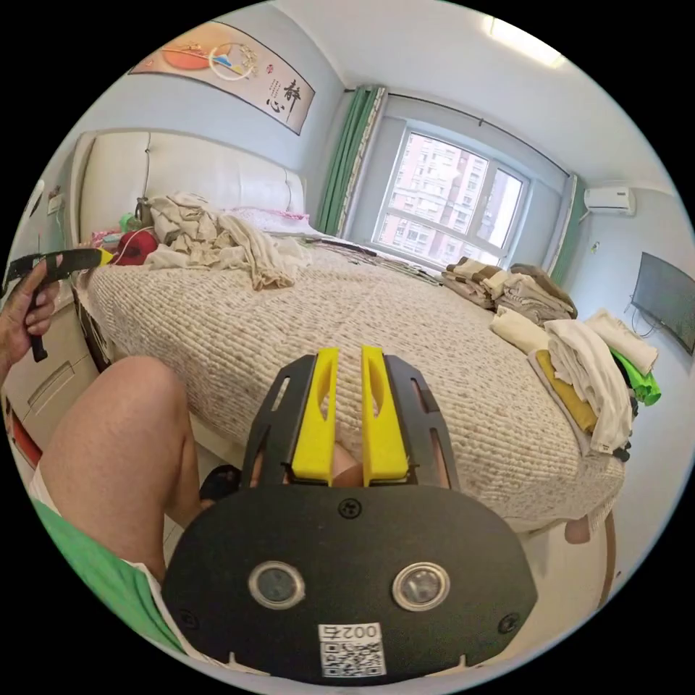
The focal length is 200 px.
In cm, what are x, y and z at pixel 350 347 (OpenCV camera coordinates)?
(0.0, -0.8, 30.3)

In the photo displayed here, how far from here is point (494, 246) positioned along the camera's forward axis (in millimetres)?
2312

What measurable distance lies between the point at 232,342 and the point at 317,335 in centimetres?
12.6

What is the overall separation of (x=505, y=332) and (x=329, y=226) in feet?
8.569

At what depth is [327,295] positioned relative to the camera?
0.476 m

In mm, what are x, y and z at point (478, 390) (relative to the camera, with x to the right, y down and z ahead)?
(204, 61, 282)

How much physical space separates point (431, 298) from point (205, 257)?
0.785 m

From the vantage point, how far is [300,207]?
180.3 centimetres

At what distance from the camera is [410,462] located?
61mm

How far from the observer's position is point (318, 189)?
2140 millimetres

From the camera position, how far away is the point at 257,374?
24.5 centimetres

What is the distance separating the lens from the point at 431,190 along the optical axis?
2137 millimetres

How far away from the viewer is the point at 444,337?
440 mm

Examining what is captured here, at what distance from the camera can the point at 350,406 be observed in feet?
0.796

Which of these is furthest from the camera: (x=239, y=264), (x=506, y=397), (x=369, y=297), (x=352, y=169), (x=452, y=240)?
(x=452, y=240)

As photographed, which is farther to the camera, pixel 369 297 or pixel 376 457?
pixel 369 297

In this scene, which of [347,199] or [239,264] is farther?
[347,199]

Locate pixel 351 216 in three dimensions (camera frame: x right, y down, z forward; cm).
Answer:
(2.3, -180.6, 234.6)

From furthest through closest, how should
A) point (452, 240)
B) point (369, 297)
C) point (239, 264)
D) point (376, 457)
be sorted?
point (452, 240) > point (369, 297) > point (239, 264) > point (376, 457)

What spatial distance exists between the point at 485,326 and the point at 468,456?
0.600m

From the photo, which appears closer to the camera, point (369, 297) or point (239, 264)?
point (239, 264)

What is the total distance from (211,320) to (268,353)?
12.7 cm

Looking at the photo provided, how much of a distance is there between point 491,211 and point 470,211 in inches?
13.33
